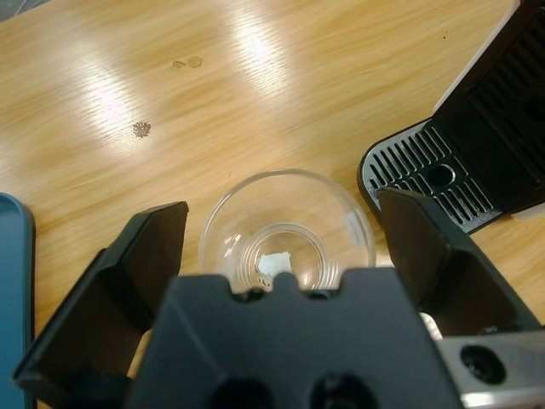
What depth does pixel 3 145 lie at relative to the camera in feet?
0.689

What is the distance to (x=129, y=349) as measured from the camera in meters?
0.081

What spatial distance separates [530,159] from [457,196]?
0.042m

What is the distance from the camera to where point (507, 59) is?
0.125m

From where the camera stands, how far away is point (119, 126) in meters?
0.215

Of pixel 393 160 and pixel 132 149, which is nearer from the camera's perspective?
pixel 393 160

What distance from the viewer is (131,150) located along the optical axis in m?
0.208

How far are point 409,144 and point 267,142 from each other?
0.353 feet

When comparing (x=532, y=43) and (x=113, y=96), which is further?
(x=113, y=96)

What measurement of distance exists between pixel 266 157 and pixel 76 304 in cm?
16.7

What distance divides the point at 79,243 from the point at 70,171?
0.062 m

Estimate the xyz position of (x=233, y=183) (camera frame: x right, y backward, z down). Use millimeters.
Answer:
(-35, -200, -30)

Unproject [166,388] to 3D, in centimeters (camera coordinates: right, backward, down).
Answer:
(-1.8, -4.0, 2.7)

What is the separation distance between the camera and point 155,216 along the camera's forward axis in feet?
0.305

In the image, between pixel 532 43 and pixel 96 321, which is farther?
pixel 532 43

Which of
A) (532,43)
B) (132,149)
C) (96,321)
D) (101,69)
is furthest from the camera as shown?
(101,69)

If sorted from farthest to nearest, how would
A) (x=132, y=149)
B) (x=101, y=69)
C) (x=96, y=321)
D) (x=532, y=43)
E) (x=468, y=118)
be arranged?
(x=101, y=69) → (x=132, y=149) → (x=468, y=118) → (x=532, y=43) → (x=96, y=321)

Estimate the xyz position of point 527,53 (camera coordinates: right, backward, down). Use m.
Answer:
(0.120, -0.115, -0.081)

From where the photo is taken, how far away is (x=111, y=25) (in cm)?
24.9

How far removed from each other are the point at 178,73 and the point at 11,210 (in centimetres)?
17.6

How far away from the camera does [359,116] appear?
21.8 cm

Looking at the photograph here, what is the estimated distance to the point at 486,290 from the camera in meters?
0.065

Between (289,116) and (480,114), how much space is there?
5.26 inches
